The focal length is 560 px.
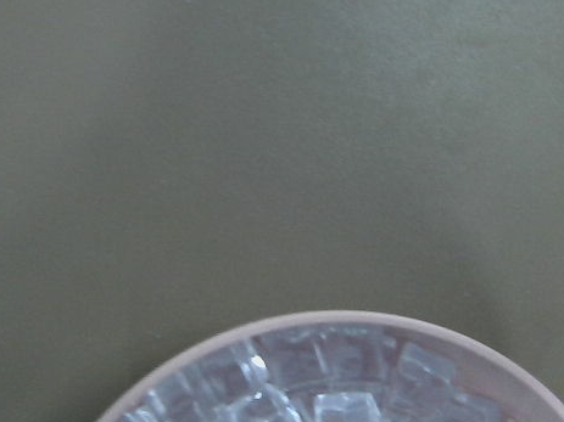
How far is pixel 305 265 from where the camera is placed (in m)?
0.274

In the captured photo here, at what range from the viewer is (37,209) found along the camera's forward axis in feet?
0.842

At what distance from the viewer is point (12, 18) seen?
0.254 meters

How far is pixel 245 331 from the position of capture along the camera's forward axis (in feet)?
0.566

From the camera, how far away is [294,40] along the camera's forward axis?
0.272 m

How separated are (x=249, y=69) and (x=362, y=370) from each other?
147 millimetres

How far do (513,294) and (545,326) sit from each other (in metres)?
0.023

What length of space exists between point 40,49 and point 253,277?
0.483 feet

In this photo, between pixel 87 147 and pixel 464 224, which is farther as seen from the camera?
pixel 464 224

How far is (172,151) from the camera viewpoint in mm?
265

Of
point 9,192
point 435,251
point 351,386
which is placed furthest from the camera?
point 435,251

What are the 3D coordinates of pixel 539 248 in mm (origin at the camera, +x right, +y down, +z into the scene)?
(127, 19, 289)

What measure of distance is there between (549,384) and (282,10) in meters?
0.228

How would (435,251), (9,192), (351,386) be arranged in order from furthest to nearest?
(435,251), (9,192), (351,386)

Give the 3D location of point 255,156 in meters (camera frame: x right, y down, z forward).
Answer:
(-0.013, -0.026, 0.270)

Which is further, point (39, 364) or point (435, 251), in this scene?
point (435, 251)

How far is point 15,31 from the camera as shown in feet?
0.834

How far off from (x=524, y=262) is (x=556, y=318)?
3.3 centimetres

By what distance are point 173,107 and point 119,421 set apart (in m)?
0.143

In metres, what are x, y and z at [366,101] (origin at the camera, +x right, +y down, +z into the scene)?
(0.040, -0.053, 0.277)

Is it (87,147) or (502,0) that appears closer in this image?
(87,147)

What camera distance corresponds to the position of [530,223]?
11.35 inches

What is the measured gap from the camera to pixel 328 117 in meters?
0.274
